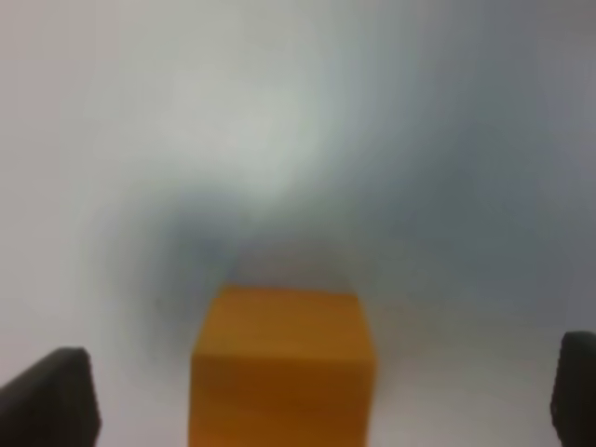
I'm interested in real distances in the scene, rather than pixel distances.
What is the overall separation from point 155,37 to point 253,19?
0.025 meters

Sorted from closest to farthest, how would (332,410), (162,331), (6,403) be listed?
(6,403) < (332,410) < (162,331)

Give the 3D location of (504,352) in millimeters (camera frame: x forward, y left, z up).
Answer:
(161, -58, -36)

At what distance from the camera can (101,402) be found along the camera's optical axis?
170 mm

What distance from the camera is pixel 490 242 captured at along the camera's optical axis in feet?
0.502

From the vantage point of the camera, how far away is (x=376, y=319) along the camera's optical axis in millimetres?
161

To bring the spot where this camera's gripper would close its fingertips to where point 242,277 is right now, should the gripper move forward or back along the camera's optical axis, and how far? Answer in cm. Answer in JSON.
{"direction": "forward", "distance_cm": 3.9}

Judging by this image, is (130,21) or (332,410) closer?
(332,410)

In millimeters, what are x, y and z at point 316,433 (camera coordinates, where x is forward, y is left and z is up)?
(120, -3, -44)

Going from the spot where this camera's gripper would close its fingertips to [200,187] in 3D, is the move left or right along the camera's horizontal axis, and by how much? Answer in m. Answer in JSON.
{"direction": "left", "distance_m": 0.029}

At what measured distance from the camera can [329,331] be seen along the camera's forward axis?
5.25 inches

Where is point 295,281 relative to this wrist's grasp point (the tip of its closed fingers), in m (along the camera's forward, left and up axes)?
(0.039, 0.004, 0.014)

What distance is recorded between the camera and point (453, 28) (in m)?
0.137

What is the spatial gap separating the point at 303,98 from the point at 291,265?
0.046 meters

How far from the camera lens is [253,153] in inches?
5.89

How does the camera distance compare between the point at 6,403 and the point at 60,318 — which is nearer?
the point at 6,403

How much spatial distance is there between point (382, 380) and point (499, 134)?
7.6 centimetres

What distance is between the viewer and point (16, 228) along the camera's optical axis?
0.158 metres

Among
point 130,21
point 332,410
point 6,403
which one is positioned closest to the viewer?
point 6,403

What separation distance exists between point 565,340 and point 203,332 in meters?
0.075

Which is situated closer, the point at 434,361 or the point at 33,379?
the point at 33,379

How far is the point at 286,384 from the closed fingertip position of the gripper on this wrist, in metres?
0.007

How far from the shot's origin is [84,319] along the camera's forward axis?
6.47 inches

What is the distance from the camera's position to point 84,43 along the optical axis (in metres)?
0.144

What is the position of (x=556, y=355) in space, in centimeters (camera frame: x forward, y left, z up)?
(16.1, -7.2, -3.7)

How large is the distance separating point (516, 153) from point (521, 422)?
79 mm

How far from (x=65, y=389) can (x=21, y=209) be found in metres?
0.070
